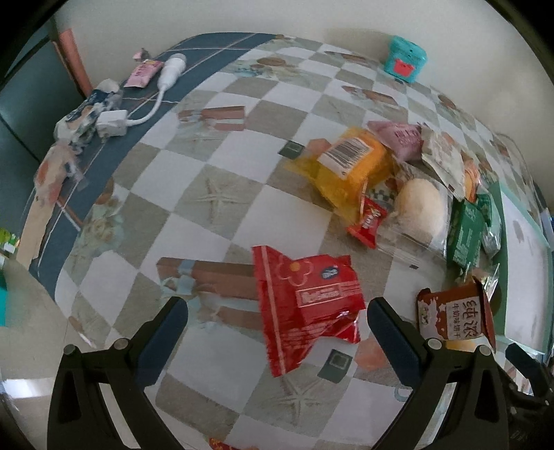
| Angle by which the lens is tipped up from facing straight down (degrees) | 23° |
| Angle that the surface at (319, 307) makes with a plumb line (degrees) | 74° |
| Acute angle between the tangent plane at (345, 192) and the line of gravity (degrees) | 40° |
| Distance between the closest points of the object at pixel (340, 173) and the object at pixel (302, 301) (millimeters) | 26mm |
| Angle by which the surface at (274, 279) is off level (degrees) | 10° |
